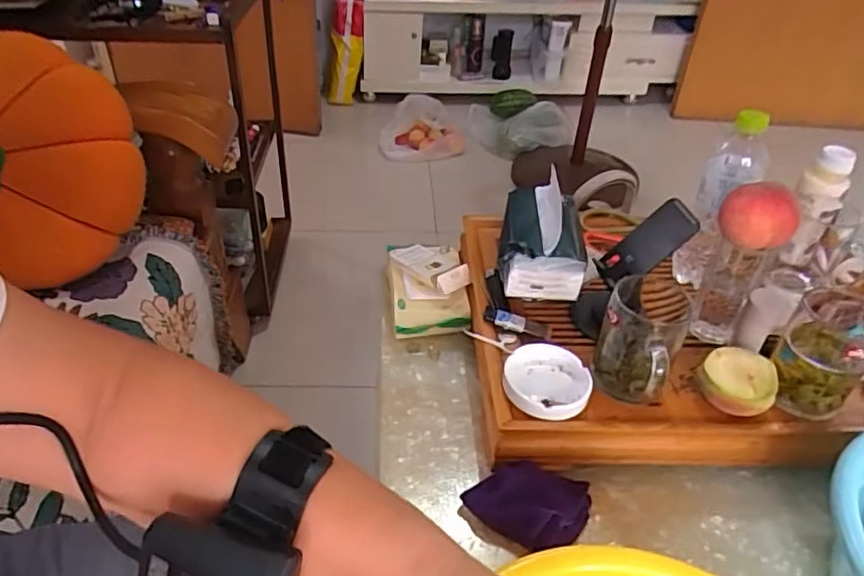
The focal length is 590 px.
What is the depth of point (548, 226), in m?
0.696
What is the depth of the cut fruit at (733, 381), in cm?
60.1
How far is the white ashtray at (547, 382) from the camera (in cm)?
62.0
